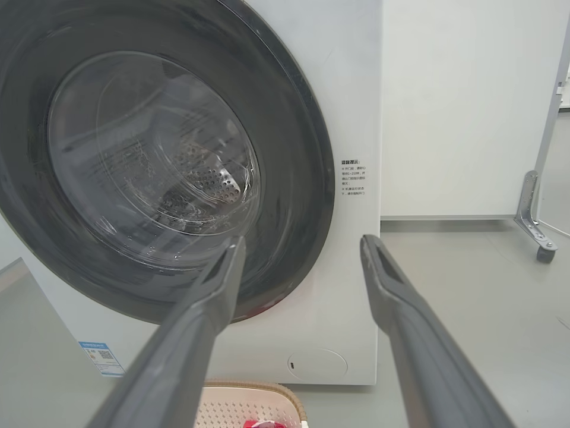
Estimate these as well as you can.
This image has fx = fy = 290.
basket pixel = <247, 404>
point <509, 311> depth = 0.702 metres
